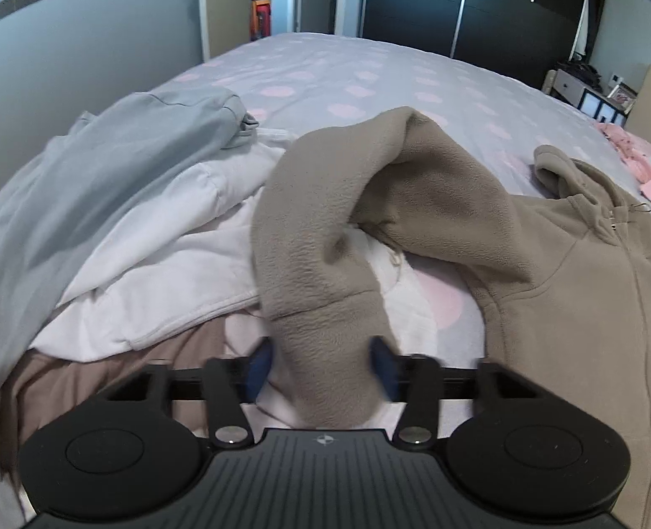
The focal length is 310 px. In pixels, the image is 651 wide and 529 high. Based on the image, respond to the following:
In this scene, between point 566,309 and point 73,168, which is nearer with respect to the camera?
point 73,168

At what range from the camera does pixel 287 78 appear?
0.693 m

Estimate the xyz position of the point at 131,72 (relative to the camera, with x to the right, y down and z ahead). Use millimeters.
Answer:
(-1039, -1029, 1188)

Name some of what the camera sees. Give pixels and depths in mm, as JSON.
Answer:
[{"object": "spotted bed", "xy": [364, 73], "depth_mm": 759}]

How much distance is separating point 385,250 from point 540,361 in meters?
0.197

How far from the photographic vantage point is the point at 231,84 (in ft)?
2.175

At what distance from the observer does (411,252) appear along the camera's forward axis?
1.013ft

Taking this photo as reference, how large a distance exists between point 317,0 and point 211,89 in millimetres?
3920

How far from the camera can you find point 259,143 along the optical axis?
1.005 ft

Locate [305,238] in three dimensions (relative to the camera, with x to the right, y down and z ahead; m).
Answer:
(-0.011, -0.014, 0.161)

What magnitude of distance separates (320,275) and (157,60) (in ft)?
6.259

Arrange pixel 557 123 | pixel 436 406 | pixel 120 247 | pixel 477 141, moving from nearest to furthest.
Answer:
pixel 436 406 → pixel 120 247 → pixel 477 141 → pixel 557 123

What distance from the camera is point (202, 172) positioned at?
0.231 meters

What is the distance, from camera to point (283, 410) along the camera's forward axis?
189 mm

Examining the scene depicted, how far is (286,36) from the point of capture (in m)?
1.154

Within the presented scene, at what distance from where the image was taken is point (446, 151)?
0.908 feet

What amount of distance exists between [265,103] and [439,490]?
26.18 inches

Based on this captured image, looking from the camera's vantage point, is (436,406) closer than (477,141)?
Yes
